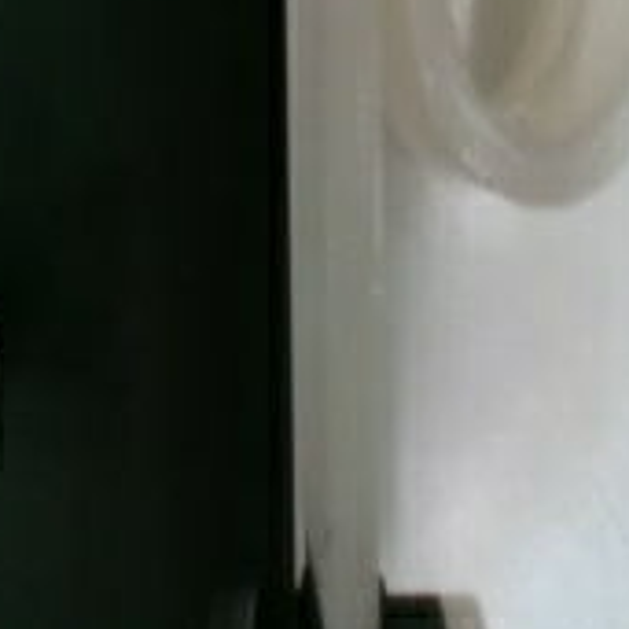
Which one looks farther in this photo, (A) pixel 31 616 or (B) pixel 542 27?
(A) pixel 31 616

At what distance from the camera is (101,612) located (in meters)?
0.140

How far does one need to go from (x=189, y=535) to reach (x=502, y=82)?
0.089 m

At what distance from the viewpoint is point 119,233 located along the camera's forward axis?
0.128 meters

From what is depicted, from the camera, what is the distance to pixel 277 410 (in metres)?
0.131

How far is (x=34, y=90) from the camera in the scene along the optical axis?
0.408ft

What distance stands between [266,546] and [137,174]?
0.182ft

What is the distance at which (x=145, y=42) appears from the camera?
12.2cm

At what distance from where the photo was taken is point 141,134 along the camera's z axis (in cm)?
12.4

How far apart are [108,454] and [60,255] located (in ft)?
0.091

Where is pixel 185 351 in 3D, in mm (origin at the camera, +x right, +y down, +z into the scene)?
(-29, 5, 130)

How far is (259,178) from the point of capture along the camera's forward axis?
0.124m

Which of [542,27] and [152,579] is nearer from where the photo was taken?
[542,27]

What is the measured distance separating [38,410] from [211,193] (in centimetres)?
5.1

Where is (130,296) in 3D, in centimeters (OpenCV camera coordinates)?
(-4.1, -0.2, 12.9)

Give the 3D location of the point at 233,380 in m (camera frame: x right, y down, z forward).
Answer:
(-0.018, 0.008, 0.131)

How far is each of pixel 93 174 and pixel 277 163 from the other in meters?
0.040

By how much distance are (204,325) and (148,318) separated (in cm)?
1.3

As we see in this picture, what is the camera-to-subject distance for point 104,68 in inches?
4.84

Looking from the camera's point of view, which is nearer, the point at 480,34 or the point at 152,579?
the point at 480,34

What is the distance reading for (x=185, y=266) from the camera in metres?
0.128
